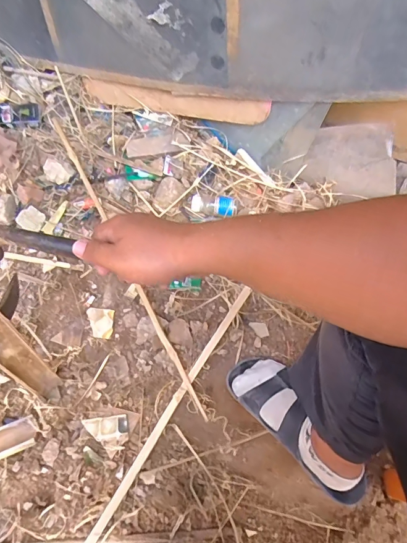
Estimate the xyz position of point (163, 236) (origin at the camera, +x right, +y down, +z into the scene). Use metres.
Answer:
(-0.035, -0.030, 0.320)

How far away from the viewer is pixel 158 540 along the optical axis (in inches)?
21.48

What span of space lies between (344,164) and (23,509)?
864mm

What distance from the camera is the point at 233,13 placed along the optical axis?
0.615 metres

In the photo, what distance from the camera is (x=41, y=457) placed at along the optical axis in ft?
1.959

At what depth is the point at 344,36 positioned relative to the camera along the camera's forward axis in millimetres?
611

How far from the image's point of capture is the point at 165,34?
0.691 meters

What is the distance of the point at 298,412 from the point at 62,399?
39.2 centimetres

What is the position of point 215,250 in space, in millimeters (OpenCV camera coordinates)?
(10, -17, 302)

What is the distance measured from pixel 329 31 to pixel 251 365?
0.580 meters

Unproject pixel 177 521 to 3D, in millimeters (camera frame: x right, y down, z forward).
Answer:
(-39, 372, 557)

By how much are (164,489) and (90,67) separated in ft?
2.840

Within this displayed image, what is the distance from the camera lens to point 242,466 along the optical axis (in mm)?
614

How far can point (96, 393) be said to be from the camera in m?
0.639

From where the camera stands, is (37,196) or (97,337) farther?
(37,196)

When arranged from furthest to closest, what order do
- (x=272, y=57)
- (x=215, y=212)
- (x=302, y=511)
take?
(x=215, y=212)
(x=272, y=57)
(x=302, y=511)

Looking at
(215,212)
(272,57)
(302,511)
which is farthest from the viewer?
(215,212)

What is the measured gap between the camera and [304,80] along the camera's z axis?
684mm

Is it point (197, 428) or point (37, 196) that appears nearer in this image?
point (197, 428)

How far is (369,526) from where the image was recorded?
1.941 feet

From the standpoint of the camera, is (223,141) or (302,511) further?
(223,141)

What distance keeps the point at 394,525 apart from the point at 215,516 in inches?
11.32

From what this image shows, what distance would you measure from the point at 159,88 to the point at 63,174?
275 millimetres
